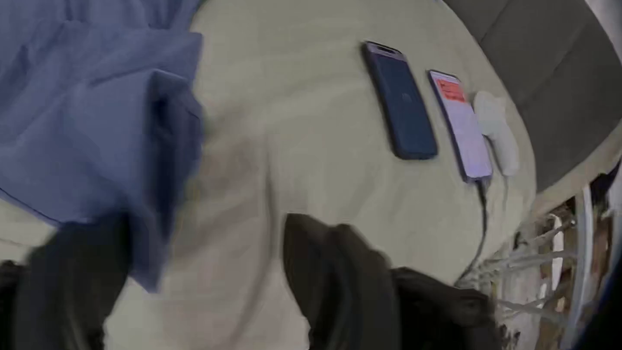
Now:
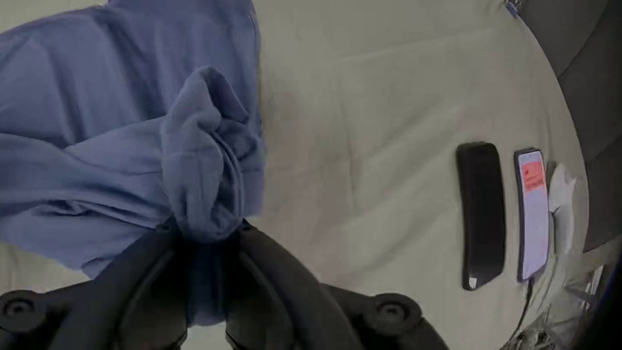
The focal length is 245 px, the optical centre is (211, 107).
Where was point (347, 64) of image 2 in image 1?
out of view
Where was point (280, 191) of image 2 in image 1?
[196, 30]
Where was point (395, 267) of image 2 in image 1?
[306, 102]
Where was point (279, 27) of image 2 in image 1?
out of view
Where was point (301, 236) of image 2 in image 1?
[211, 59]
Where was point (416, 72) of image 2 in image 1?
out of view
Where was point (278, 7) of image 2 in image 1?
out of view
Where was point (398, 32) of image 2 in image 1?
out of view
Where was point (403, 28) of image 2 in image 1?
out of view
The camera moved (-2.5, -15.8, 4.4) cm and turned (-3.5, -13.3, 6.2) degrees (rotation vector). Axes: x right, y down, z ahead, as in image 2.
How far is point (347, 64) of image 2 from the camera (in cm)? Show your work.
Same point in image 1: out of view, so can't triangulate
Depth ≈ 23.0 cm
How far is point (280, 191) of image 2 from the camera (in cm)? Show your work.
Same point in image 1: (196, 30)
Lens distortion: small
Corrected for the turn = (196, 30) rotated by (3.5, 13.3, -6.2) degrees = (244, 11)
Shift in y = 11 - 191 = -180 px
Pixels from centre = 11 - 107 = -96 px
Depth = (focal length * move down - pixels from centre * move ahead) / shift = (245 * (-15.8) - (-96) * 4.4) / (-180) = (-3871 - (-422.4)) / (-180) = -3448.6 / (-180) = 19.2 cm
